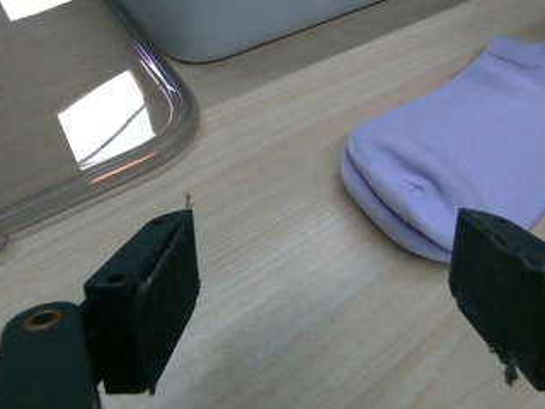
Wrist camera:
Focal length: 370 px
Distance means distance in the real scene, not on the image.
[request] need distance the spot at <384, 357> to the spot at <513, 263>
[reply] The distance is about 0.073 metres.
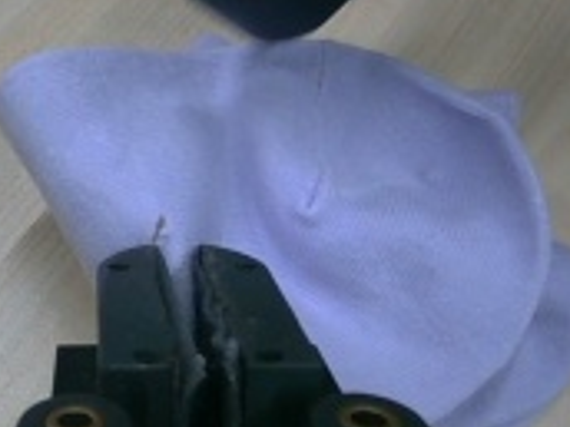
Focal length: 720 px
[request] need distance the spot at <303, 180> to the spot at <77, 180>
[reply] The distance is about 0.034 metres.
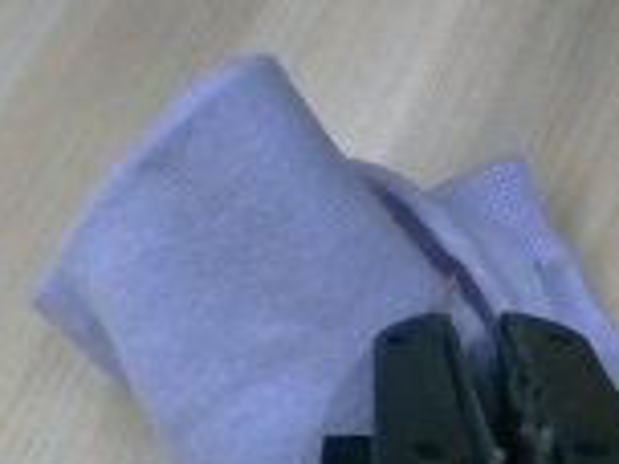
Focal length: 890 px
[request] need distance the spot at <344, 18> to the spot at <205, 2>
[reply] The distance is about 0.030 metres.
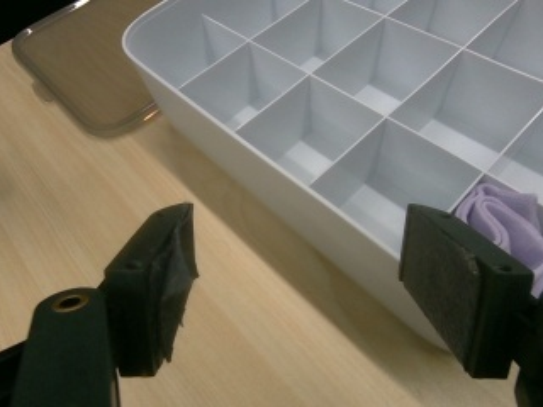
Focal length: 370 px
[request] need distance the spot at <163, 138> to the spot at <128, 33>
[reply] The distance is about 0.084 metres.
